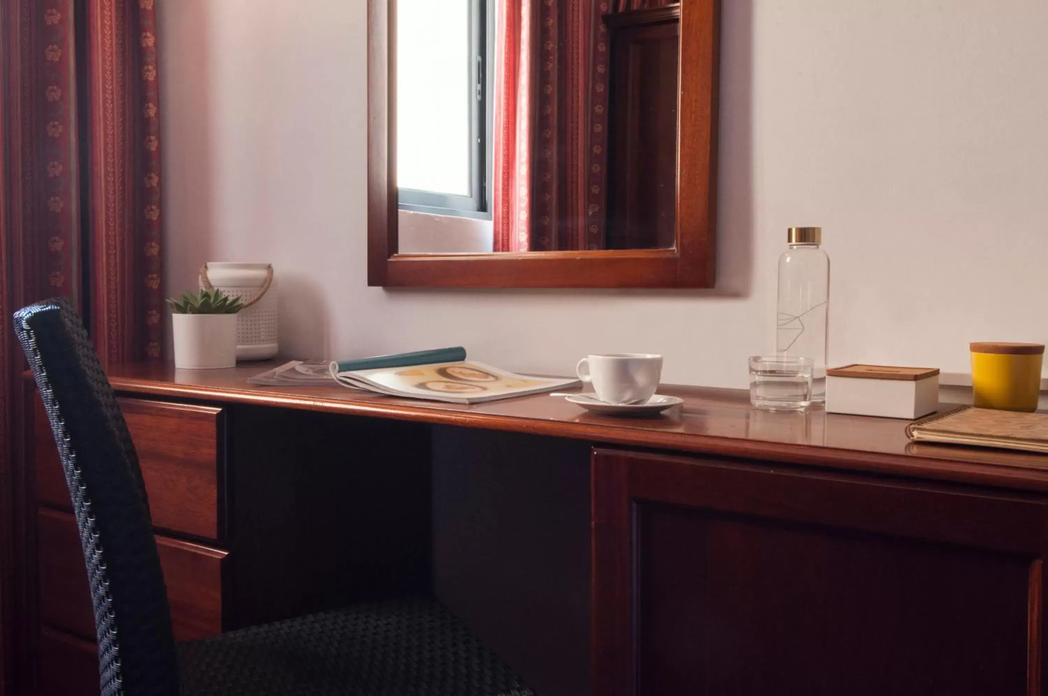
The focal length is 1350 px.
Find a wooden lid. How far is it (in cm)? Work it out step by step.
Pixel: (883, 372)
Edge pixels: (826, 371), (938, 373)
Size in pixels = sqrt((938 - 826)^2 + (373 - 371)^2) = 112 px
Real size: about 13.3 cm
Depth = focal length * real size / size in pixels = 1350 * 13.3 / 112 = 160.3 cm
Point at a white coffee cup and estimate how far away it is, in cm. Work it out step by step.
Pixel: (621, 375)
Edge pixels: (575, 372), (659, 376)
Size in pixels = sqrt((659 - 575)^2 + (376 - 372)^2) = 84 px
Real size: about 9.9 cm
Depth = focal length * real size / size in pixels = 1350 * 9.9 / 84 = 159.1 cm
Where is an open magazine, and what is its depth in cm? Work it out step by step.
Pixel: (414, 375)
Edge pixels: (250, 378), (577, 382)
Size in pixels = sqrt((577 - 250)^2 + (382 - 378)^2) = 327 px
Real size: about 45.3 cm
Depth = focal length * real size / size in pixels = 1350 * 45.3 / 327 = 187.0 cm
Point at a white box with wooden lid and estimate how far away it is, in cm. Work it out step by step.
Pixel: (882, 391)
Edge pixels: (826, 389), (938, 392)
Size in pixels = sqrt((938 - 826)^2 + (392 - 389)^2) = 112 px
Real size: about 13.2 cm
Depth = focal length * real size / size in pixels = 1350 * 13.2 / 112 = 159.1 cm
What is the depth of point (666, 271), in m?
1.922
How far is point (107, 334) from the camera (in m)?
2.454
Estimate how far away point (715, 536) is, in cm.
143.1
